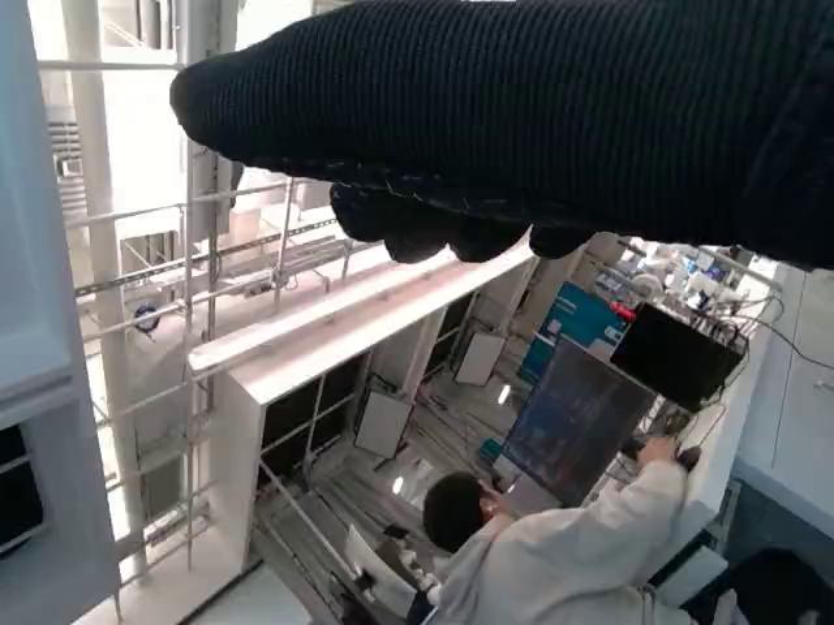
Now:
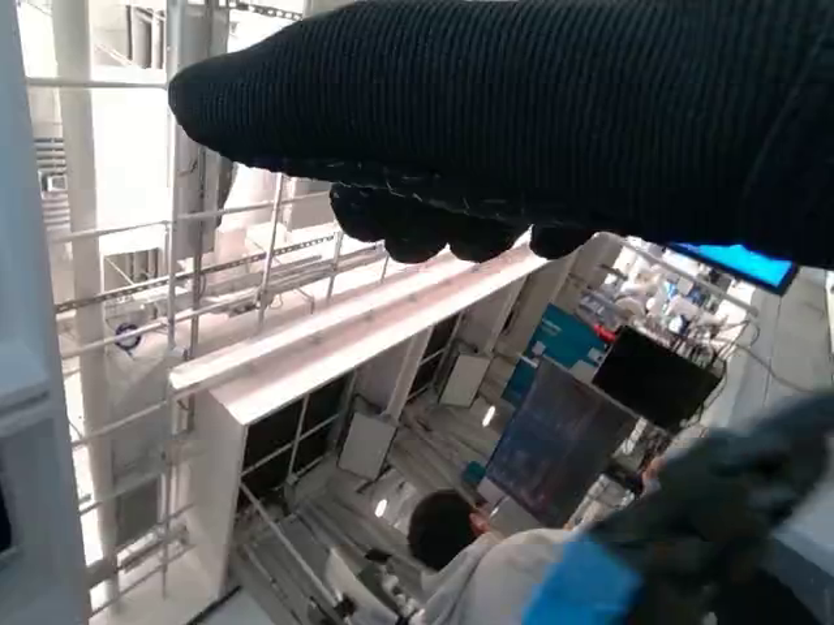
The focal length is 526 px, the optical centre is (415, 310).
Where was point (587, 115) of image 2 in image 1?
on the gripper
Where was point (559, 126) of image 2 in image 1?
on the gripper
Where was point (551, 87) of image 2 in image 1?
on the gripper
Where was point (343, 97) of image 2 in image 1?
on the gripper
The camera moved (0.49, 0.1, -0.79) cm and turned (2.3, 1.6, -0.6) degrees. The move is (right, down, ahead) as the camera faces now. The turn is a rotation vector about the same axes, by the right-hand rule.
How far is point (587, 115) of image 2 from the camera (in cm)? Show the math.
Match in image 1: it moves with the camera, so can't triangulate
Depth by eye: about 5.4 cm
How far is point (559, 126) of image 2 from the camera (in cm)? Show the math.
Match in image 1: it moves with the camera, so can't triangulate
Depth by eye: about 5.5 cm
